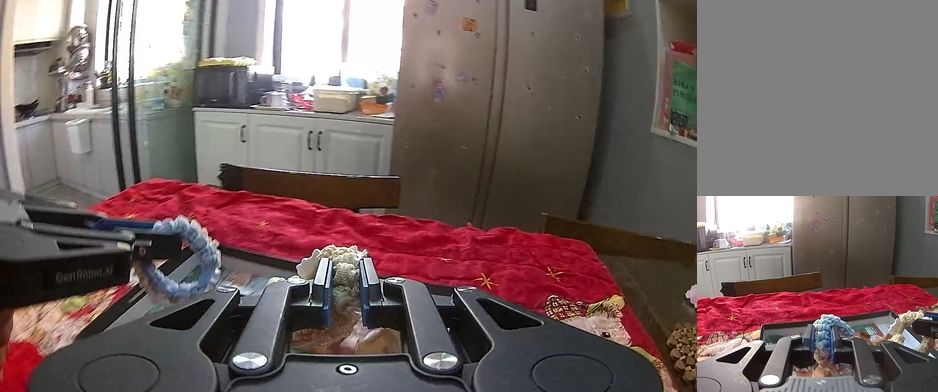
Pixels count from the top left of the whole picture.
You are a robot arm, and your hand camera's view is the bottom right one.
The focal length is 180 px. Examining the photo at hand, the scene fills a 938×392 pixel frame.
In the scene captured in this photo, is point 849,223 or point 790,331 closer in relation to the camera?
point 790,331

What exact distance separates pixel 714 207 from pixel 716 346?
215.5 cm

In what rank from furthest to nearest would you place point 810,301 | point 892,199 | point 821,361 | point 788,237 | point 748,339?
point 788,237 → point 892,199 → point 810,301 → point 748,339 → point 821,361

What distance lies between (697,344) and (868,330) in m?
0.407

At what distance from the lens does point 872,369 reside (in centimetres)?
6.7

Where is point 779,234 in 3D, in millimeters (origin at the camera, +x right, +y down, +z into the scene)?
(-403, -632, 1764)

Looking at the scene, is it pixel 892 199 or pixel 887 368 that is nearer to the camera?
pixel 887 368

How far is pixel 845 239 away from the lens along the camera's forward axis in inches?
54.16

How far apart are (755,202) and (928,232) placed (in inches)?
74.16

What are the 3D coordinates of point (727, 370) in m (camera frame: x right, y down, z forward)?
(-0.039, 0.033, 0.063)

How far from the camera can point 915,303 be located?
1.702 ft

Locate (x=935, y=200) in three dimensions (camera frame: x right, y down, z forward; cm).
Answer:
(85.3, -66.7, 92.4)

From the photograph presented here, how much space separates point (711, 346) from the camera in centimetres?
33.0

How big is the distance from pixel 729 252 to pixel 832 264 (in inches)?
41.08

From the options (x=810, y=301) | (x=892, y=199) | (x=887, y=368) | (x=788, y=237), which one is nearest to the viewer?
(x=887, y=368)

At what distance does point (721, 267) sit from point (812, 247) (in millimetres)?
998

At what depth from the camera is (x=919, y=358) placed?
2.89 inches

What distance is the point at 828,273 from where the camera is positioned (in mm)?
1457

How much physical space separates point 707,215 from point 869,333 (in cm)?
224.2

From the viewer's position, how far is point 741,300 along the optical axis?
20.96 inches

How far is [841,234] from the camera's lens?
1.356 m

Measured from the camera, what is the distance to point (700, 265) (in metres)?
1.565

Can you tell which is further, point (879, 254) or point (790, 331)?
point (879, 254)
